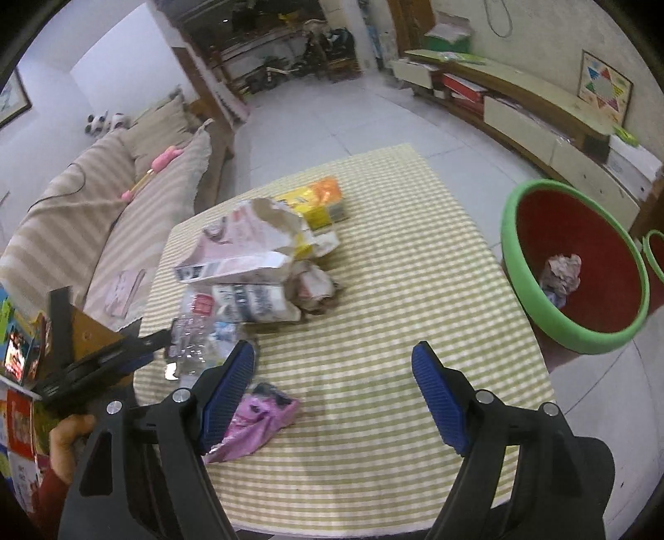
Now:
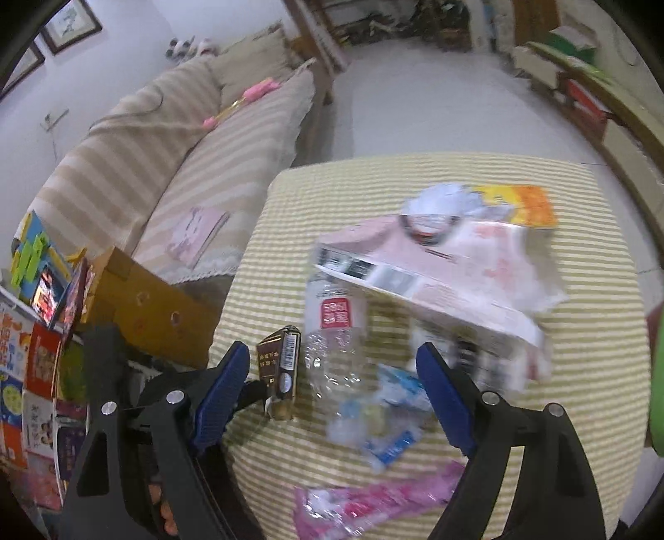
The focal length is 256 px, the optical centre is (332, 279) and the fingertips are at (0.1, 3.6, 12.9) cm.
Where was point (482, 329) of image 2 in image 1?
[248, 272]
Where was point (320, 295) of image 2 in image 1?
[190, 300]
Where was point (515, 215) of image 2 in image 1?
[307, 205]
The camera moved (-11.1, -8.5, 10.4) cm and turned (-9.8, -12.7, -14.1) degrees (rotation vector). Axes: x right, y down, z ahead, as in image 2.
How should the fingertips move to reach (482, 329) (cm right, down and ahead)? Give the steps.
In image 1: (248, 272)
Lens distortion: too large to triangulate
Estimated depth ≈ 11.8 cm
Right of the camera ≈ 8.0 cm
Down from the camera ≈ 2.6 cm
From the fingertips = (right, down, depth) - fingertips = (8.0, 2.6, 11.8) - (0.1, 3.6, 12.9) = (7.9, -1.0, -1.1) cm
Between the fingers? no
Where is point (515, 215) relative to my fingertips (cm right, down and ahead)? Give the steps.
In image 1: (307, 205)
Lens distortion: too large to triangulate
Estimated depth ≈ 19.8 cm
Right of the camera ≈ 18.1 cm
Down from the camera ≈ -6.3 cm
From the fingertips = (right, down, depth) - fingertips = (18.1, -6.3, 19.8) - (0.1, 3.6, 12.9) = (18.0, -9.9, 6.9) cm
Between the fingers? no
